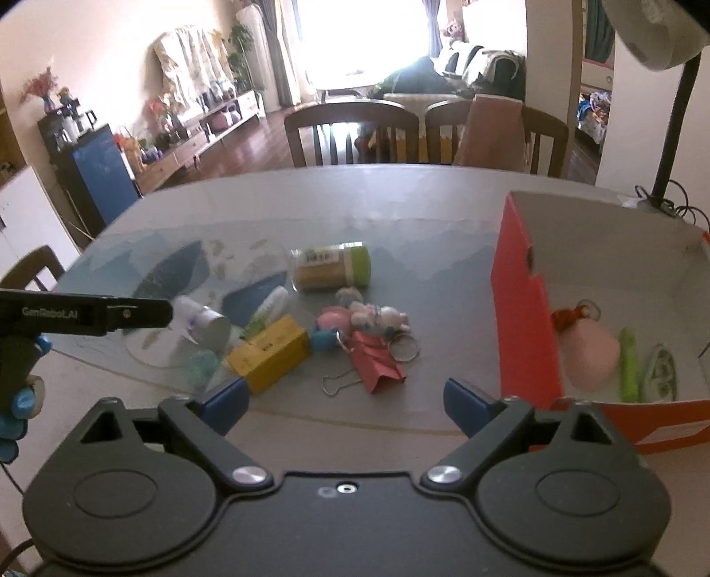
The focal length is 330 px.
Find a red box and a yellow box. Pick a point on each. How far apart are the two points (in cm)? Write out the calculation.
Red box: pixel (563, 251), depth ≈ 28.2 cm
Yellow box: pixel (282, 345), depth ≈ 26.9 cm
Difference across the image ≈ 28.5 cm
Depth difference = 28.2 − 26.9 = 1.3 cm
Distance = √(difference across the image² + depth difference²) = √(28.5² + 1.3²) = 28.5 cm
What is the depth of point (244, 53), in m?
3.225
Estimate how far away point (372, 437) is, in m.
0.236
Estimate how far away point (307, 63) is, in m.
3.703
